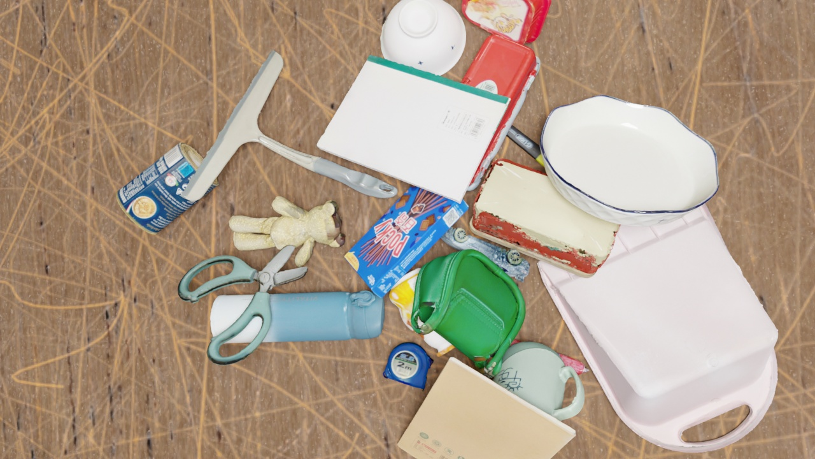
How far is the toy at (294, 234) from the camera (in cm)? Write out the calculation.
Endpoints: (229, 226), (344, 236)
Actual span ≈ 15.3 cm
Span in the image = sqrt((344 - 229)^2 + (236 - 226)^2) = 115 px
Focal length ≈ 580 px
Depth = focal length * actual span / span in the image = 580 * 15.3 / 115 = 77.2 cm
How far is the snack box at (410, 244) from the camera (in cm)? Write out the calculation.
Endpoints: (463, 200), (373, 292)
Actual span ≈ 16.3 cm
Span in the image = sqrt((463 - 373)^2 + (292 - 200)^2) = 129 px
Depth = focal length * actual span / span in the image = 580 * 16.3 / 129 = 73.3 cm
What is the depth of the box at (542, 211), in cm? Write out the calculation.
Endpoints: (478, 191), (613, 244)
Actual span ≈ 17.5 cm
Span in the image = sqrt((613 - 478)^2 + (244 - 191)^2) = 145 px
Depth = focal length * actual span / span in the image = 580 * 17.5 / 145 = 70.0 cm
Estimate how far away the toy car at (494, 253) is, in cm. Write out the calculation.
Endpoints: (447, 230), (529, 273)
Actual span ≈ 11.6 cm
Span in the image = sqrt((529 - 447)^2 + (273 - 230)^2) = 93 px
Depth = focal length * actual span / span in the image = 580 * 11.6 / 93 = 72.3 cm
